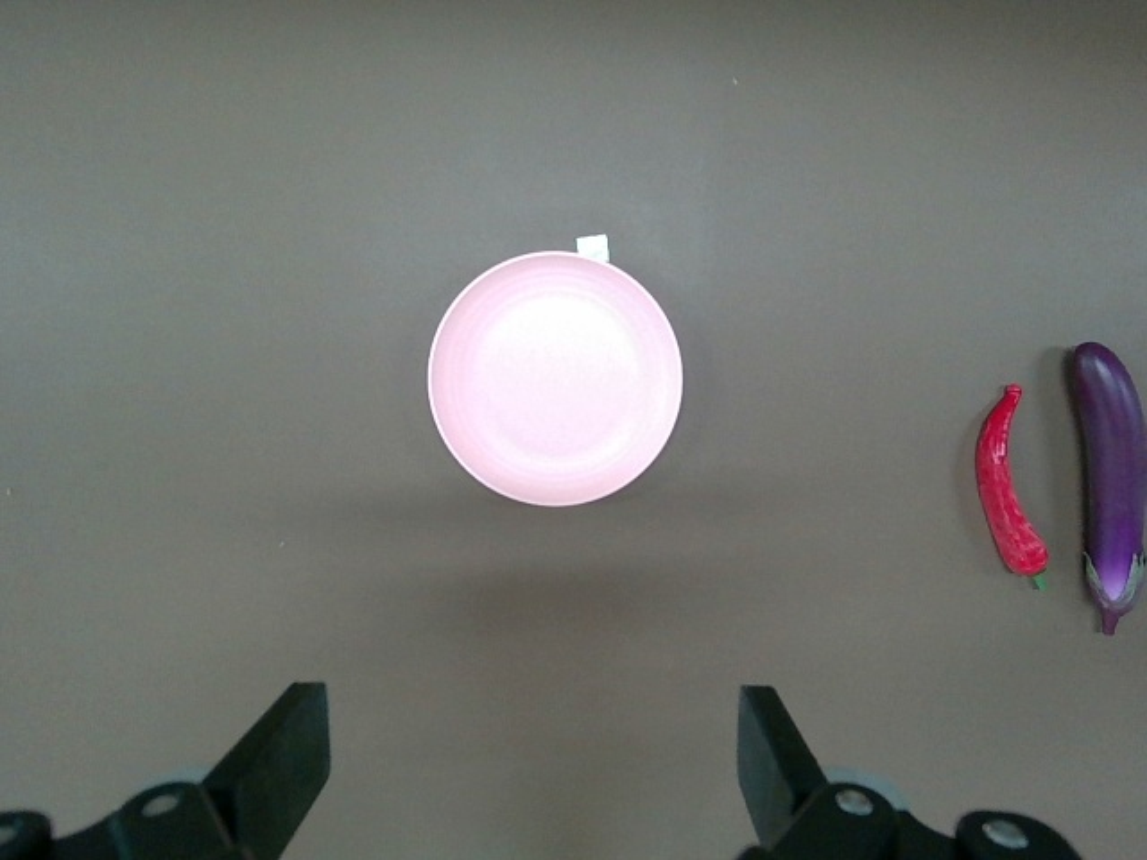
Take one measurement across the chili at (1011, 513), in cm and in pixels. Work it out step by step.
Actual span ≈ 14.8 cm
Edges: (994, 406), (1022, 576)
Apparent span = √((1022 - 994)² + (576 - 406)²) = 172 px
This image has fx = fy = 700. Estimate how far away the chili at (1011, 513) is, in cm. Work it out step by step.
Distance = focal length · actual span / apparent span = 700 · 14.8 / 172 = 60.2 cm
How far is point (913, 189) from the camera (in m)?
0.552
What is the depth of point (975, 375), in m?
0.573
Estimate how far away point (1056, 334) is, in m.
0.569
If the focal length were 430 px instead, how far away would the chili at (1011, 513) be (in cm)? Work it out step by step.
Distance = focal length · actual span / apparent span = 430 · 14.8 / 172 = 37.0 cm
